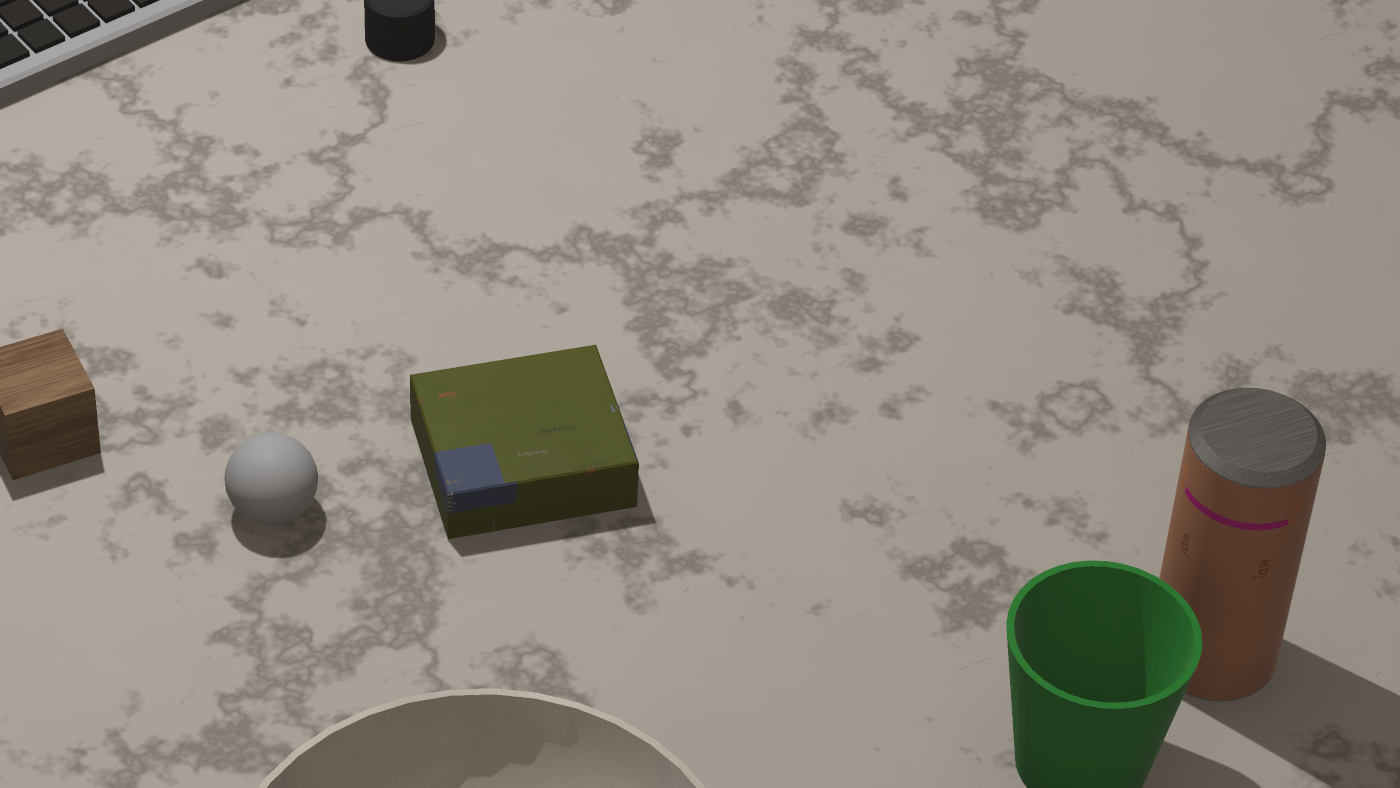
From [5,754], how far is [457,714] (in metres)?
0.186

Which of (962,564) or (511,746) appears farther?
(962,564)

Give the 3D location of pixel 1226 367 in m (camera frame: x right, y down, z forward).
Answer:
(0.231, -0.012, 1.685)

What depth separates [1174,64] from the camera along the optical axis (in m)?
1.829

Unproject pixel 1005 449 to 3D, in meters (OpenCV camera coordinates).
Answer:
(0.131, 0.024, 1.644)

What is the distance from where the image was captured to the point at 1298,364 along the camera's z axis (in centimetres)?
168.9

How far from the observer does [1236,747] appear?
1533 millimetres

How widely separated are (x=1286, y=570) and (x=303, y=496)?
1.315ft

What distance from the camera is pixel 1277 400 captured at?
1.482m

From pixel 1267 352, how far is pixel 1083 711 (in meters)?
0.302

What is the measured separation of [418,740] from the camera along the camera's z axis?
4.787ft

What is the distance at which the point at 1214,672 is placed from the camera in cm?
153.2

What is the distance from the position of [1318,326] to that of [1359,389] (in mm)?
41

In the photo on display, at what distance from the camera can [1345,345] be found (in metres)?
1.698

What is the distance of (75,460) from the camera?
1615 millimetres

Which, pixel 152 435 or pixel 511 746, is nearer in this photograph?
pixel 511 746
